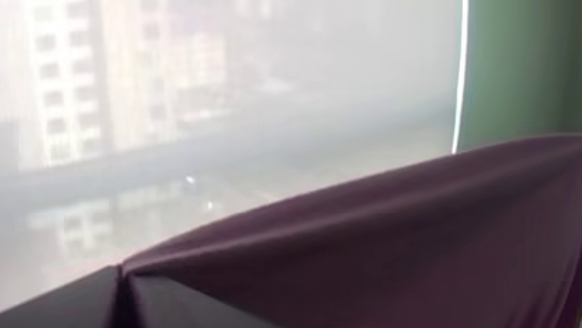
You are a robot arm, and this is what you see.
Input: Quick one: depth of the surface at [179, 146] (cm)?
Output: 85.9 cm
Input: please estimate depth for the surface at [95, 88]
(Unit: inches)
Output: 29.0 in
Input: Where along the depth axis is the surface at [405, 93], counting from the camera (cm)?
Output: 116.3 cm
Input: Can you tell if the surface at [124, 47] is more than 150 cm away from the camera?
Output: no
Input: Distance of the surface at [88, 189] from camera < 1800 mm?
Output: yes
